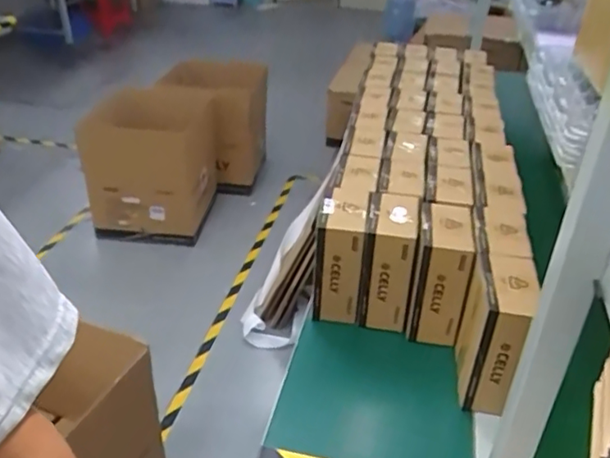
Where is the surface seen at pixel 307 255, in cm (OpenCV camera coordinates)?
(0.8, 10.9, 240.2)

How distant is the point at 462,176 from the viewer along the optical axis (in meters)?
1.23

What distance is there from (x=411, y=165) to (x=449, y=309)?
0.39m

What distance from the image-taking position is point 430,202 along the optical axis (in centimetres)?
111.5

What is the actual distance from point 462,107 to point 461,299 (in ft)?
2.39

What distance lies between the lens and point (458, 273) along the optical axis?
3.193 ft

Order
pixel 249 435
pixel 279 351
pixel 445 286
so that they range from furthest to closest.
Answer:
pixel 279 351
pixel 249 435
pixel 445 286

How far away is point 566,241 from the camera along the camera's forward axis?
72.9 centimetres

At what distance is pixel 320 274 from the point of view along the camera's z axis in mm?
1080

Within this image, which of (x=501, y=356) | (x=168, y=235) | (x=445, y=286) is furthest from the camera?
(x=168, y=235)

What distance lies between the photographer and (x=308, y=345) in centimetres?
113.0

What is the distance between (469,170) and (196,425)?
121.1 cm

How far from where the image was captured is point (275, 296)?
2475 mm

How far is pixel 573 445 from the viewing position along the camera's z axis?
2.200 ft

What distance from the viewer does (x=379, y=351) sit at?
1102 millimetres

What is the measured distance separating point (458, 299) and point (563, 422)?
0.35 meters

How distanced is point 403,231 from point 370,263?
0.08 m

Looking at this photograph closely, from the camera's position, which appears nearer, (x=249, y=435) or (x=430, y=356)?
(x=430, y=356)

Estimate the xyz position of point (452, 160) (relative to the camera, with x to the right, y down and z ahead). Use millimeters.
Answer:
(320, -149, 1281)

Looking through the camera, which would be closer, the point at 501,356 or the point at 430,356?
the point at 501,356

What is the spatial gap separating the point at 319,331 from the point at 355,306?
0.291 ft

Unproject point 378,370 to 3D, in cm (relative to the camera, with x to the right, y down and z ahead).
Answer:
(13.7, 26.4, 109.9)

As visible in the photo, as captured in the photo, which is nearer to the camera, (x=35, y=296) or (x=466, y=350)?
(x=35, y=296)
